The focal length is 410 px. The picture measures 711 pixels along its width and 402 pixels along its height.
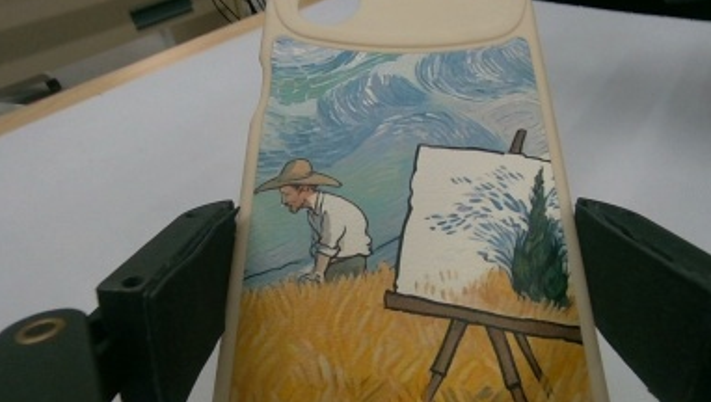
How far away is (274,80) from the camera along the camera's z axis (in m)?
0.103

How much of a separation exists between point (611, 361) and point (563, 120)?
17.7 centimetres

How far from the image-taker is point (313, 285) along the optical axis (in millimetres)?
85

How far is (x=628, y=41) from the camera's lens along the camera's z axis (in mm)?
346

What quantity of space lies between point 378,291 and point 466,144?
4.0cm

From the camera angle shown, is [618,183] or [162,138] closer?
[618,183]

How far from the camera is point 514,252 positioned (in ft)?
0.278

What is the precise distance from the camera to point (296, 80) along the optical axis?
103 mm

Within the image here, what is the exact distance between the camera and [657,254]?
68 millimetres

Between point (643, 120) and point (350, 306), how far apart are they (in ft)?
0.897

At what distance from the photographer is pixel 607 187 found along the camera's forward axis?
22.1 cm

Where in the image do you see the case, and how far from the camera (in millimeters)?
[404, 254], 86 millimeters

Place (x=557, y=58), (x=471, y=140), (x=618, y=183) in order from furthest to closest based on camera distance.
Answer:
(x=557, y=58) → (x=618, y=183) → (x=471, y=140)

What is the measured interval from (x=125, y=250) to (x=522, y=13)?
21.8 centimetres

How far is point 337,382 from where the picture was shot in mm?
78

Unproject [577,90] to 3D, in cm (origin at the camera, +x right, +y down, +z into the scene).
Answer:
(16.6, -8.3, 29.6)

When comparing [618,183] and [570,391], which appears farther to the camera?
[618,183]

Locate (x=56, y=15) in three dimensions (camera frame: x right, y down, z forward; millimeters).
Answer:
(-857, -532, 1159)
